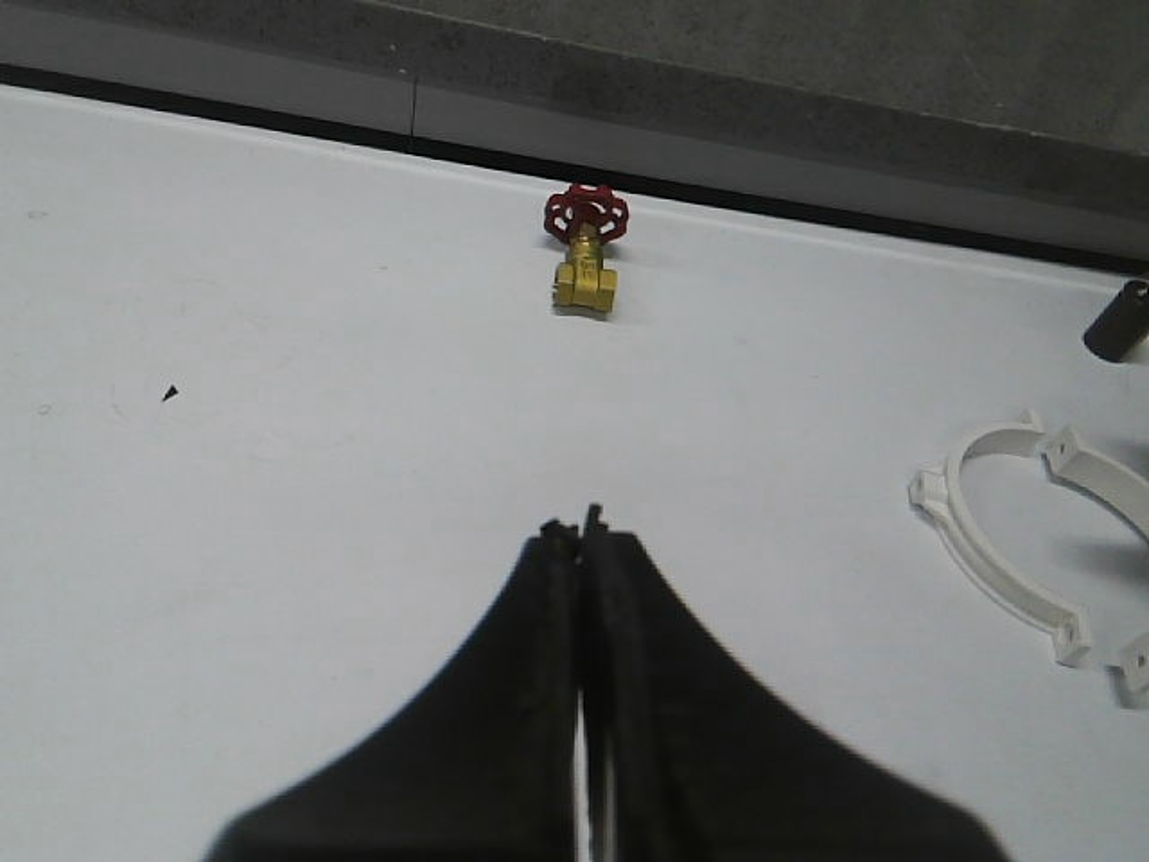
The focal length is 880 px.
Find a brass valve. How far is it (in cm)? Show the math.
Position in the image: (587, 216)
Edge pixels: (574, 306), (590, 187)
Size in pixels = √((590 − 574)² + (306 − 187)²) = 120 px
True size ≈ 7.3 cm
Depth = focal length × true size ÷ size in pixels = 880 × 7.3 ÷ 120 = 53.5 cm
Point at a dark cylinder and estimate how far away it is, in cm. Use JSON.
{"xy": [1115, 333], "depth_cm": 56.1}
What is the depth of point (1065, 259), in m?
0.643
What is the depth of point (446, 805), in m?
0.061
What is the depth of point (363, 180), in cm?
55.0
